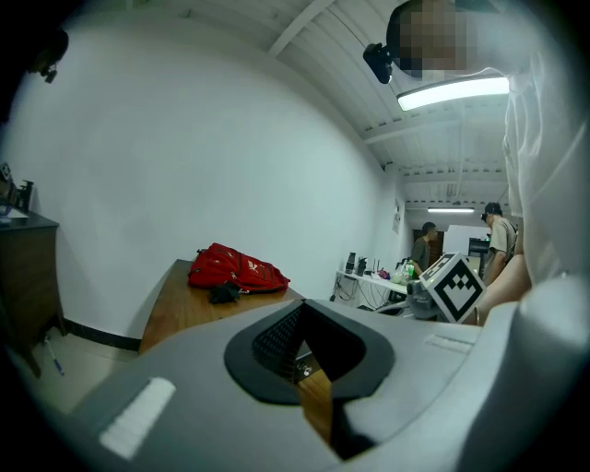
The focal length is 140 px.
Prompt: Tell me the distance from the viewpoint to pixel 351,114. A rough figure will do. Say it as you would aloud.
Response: five feet

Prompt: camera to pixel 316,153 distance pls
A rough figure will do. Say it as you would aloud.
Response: four feet

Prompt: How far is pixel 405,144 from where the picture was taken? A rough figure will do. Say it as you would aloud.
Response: six feet

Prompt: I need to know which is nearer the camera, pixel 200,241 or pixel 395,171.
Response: pixel 200,241

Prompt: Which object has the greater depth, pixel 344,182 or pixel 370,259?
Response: pixel 370,259

